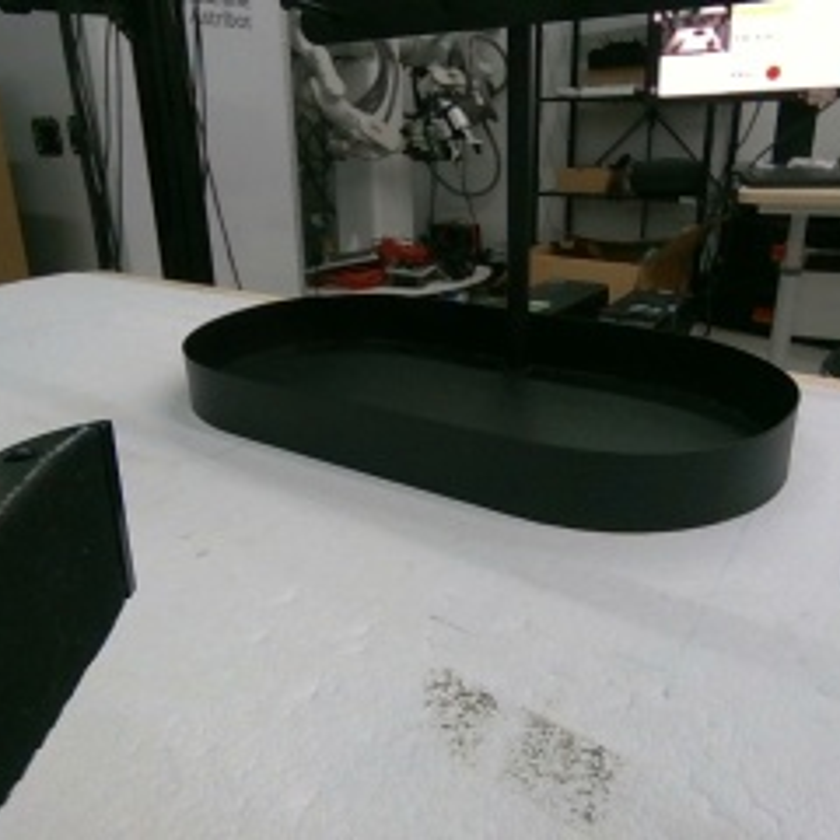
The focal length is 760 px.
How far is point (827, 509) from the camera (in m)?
0.264
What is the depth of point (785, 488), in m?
0.280
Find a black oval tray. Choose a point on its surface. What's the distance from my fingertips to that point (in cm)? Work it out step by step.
Where the fingertips would meet: at (465, 463), depth ≈ 11.2 cm
Black oval tray: at (505, 411), depth ≈ 36.2 cm
Ahead = object depth - fingertip depth = 36.2 - 11.2 = 25.0 cm
Right of the fingertips ≈ 3.9 cm
Down from the fingertips ≈ -1.0 cm
Total distance = √(ahead² + right² + down²) = √(25.0² + 3.9² + (-1.0)²) = 25.3 cm
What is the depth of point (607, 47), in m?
2.933
